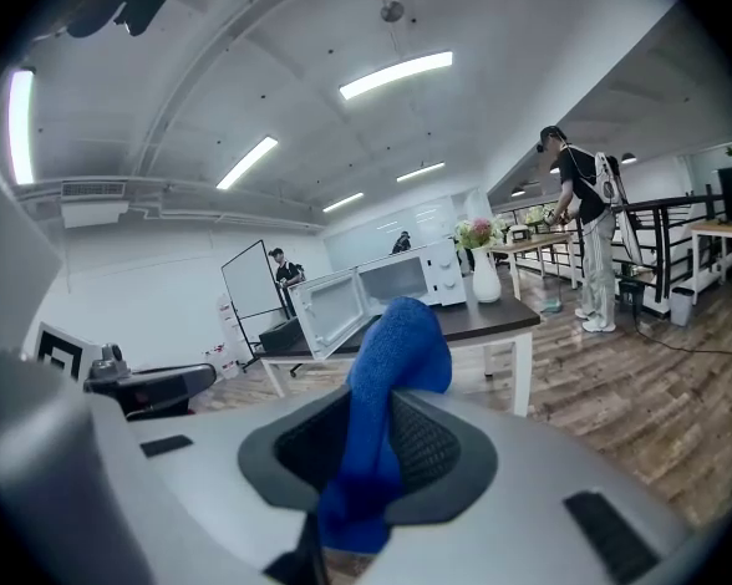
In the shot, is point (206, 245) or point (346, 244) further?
point (346, 244)

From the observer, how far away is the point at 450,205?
4.98m

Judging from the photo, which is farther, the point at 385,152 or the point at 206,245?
the point at 385,152

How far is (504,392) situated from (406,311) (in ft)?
4.57

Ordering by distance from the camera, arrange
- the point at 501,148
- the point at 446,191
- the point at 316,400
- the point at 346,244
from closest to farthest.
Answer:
the point at 316,400, the point at 501,148, the point at 446,191, the point at 346,244

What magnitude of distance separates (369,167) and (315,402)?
233.63 inches

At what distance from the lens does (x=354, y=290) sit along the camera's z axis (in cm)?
81.9

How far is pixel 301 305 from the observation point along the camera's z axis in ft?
1.77

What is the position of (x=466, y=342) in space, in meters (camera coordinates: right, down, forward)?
(0.294, 0.148, 0.500)

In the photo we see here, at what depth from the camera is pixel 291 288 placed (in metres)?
0.54

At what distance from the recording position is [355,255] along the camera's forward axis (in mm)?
6044

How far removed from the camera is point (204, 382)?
0.17 metres

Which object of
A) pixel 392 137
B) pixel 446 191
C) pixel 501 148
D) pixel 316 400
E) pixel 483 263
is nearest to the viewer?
pixel 316 400

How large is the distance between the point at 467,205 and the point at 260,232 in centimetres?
575.7

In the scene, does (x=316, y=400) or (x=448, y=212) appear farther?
(x=448, y=212)

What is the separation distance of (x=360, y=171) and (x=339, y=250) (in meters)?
2.58

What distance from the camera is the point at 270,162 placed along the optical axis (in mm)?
3351

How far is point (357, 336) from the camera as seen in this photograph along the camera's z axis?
71.3 centimetres

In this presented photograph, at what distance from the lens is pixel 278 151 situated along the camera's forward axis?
310.6 centimetres

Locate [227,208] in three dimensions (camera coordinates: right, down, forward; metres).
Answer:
(-2.930, -1.771, 3.260)

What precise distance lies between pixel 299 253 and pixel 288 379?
13.274 ft

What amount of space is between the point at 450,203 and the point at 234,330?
6.25 metres

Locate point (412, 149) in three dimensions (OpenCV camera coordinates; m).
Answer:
(1.235, -3.837, 4.252)
